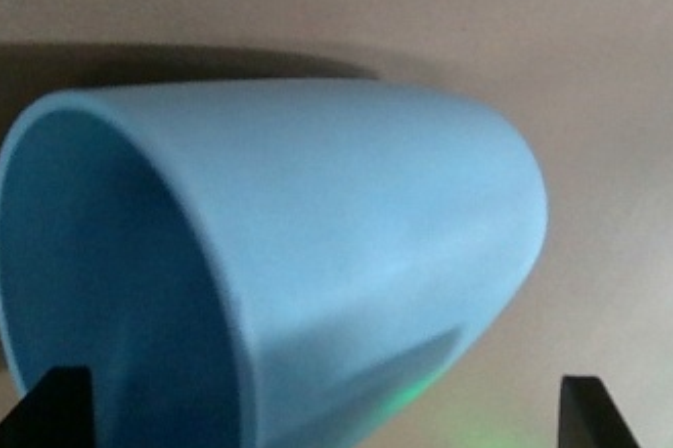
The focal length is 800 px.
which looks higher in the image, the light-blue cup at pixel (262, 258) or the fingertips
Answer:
the light-blue cup at pixel (262, 258)
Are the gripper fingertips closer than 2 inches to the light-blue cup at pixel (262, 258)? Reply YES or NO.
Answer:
NO
